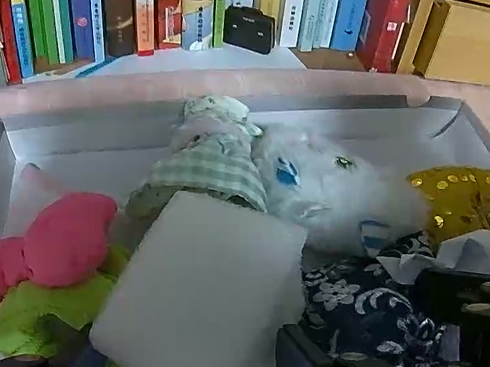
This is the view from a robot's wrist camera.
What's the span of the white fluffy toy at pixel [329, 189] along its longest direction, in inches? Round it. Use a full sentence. The estimate for the length of the white fluffy toy at pixel [329, 189] is 3 in.
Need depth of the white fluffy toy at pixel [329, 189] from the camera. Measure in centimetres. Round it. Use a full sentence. The camera sees the white fluffy toy at pixel [329, 189] at a depth of 21 cm.
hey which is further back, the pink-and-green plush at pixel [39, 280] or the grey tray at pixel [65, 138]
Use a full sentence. Ranking the pink-and-green plush at pixel [39, 280] and the grey tray at pixel [65, 138] by depth, the farther comes out as the grey tray.
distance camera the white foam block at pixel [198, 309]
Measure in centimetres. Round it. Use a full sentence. The range from the camera to the white foam block at pixel [198, 309] is 14 cm.
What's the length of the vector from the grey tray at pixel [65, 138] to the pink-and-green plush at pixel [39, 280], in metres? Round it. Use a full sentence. The straight-line distance between the grey tray at pixel [65, 138] and the pink-and-green plush at pixel [39, 280] is 0.14 m.
